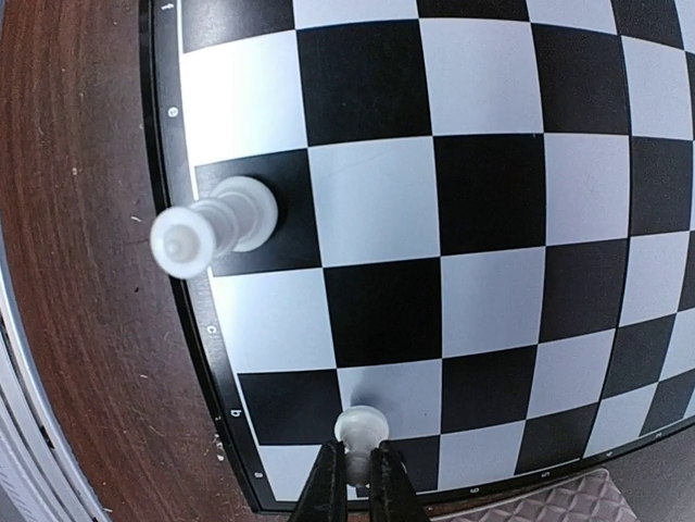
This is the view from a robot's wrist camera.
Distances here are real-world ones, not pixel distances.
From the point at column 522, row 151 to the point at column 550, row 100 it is 1.7 cm.
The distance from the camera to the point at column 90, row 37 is 9.3 cm.
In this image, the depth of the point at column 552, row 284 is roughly 9.8 cm.
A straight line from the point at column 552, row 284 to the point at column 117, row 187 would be 14.4 cm long.
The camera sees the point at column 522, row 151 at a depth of 8.8 cm.
